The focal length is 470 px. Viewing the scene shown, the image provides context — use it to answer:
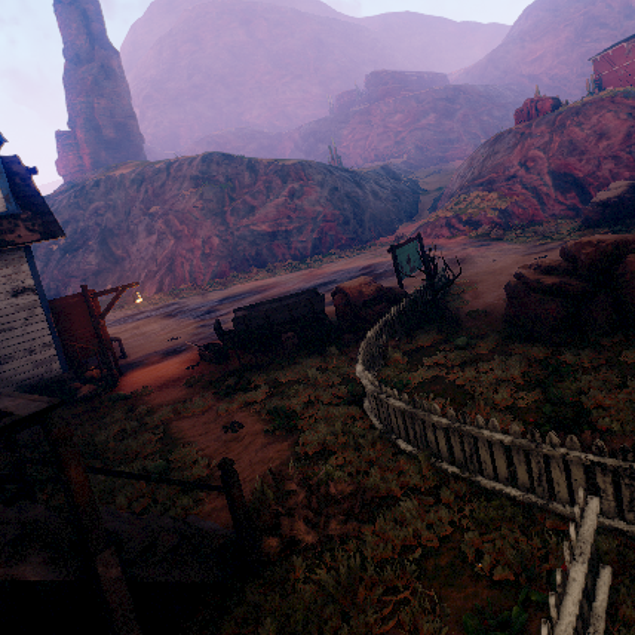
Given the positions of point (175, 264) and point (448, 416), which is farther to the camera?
point (175, 264)

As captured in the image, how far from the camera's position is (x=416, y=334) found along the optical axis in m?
13.5

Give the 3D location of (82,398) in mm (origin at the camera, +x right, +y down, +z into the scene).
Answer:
(-6991, 2329, 15802)

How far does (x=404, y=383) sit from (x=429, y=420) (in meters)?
3.51

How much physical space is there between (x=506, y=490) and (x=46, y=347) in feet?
45.6

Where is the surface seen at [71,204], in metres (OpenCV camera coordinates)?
(-27.56, -13.25, 56.88)

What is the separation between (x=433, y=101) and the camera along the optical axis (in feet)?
232

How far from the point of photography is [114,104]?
6891 cm

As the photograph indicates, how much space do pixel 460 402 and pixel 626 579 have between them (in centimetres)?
453

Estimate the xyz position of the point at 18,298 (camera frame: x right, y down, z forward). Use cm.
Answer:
(-842, -64, 1480)

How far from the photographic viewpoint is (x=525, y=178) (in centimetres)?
3334

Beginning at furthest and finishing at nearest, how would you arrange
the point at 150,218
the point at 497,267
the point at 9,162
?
the point at 150,218, the point at 497,267, the point at 9,162

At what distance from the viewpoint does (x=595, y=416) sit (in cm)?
705

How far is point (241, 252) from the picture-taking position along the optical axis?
42.9 meters

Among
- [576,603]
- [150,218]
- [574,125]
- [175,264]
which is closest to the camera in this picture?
[576,603]

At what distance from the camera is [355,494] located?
21.6 ft

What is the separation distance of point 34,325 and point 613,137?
35506 mm

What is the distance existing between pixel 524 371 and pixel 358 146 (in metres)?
70.5

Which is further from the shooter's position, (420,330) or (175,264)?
(175,264)

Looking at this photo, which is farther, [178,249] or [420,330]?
[178,249]

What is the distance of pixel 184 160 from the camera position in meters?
54.4

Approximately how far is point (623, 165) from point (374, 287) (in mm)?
26265

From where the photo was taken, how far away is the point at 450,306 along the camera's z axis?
15.1m
